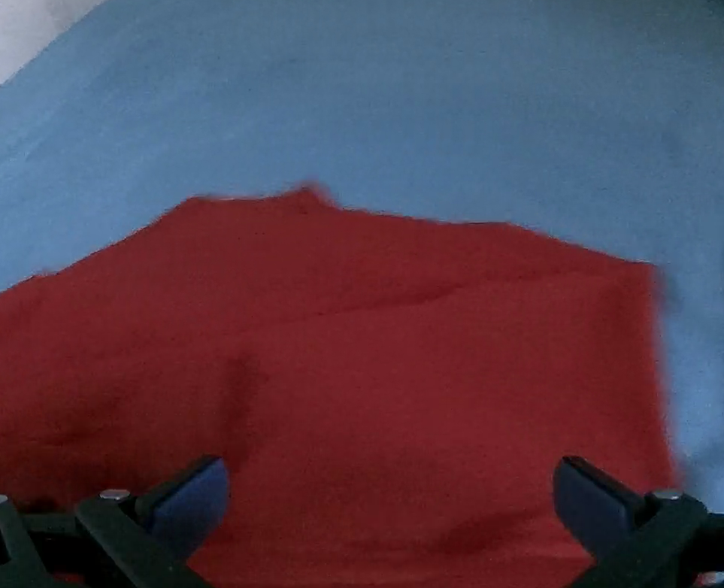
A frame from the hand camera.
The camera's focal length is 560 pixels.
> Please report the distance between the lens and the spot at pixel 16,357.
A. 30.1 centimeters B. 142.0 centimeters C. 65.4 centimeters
A
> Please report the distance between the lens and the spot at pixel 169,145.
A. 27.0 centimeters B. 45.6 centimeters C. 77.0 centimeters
B
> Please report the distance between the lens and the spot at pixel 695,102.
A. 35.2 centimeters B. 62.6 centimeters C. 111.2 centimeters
A
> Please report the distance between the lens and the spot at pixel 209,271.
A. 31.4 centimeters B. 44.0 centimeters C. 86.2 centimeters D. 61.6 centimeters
A
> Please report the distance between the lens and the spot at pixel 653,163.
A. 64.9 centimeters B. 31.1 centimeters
B
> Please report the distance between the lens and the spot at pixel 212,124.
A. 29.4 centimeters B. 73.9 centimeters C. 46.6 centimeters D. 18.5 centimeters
C
